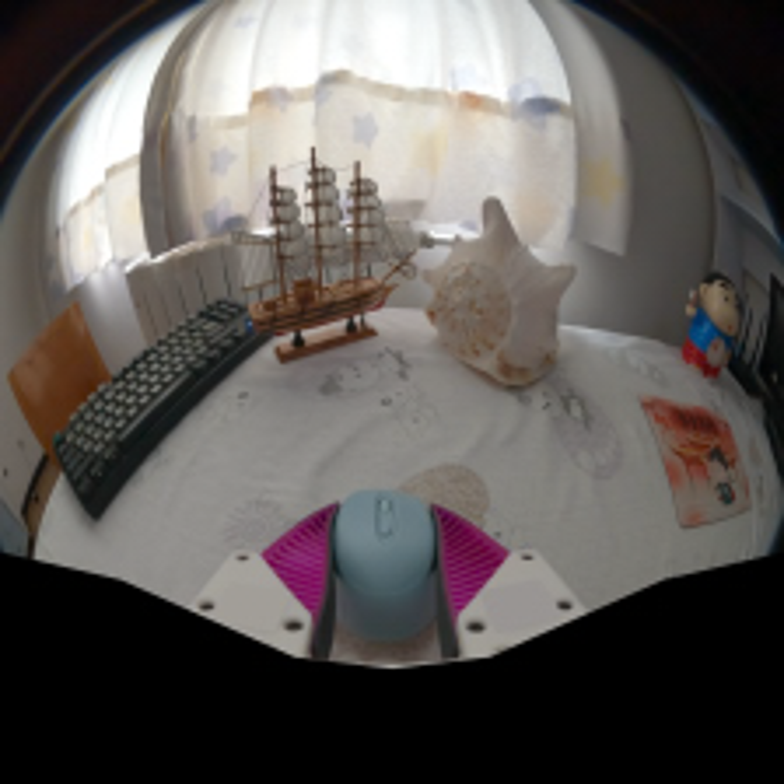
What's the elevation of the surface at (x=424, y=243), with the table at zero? Its height is 6.9 centimetres.
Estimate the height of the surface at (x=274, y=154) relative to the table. Its height is 28.0 centimetres.
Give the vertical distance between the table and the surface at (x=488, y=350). It's 2.7 centimetres up.
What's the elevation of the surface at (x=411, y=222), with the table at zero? It's 10.9 centimetres up.
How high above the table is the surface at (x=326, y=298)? Its height is 6.7 centimetres.
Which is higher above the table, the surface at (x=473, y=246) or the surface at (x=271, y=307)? It's the surface at (x=473, y=246).
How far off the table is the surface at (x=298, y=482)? It's 0.0 centimetres up.
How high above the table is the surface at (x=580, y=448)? Its height is 0.0 centimetres.
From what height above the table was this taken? The camera is at 19.3 centimetres.
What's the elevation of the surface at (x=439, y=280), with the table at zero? It's 7.9 centimetres up.
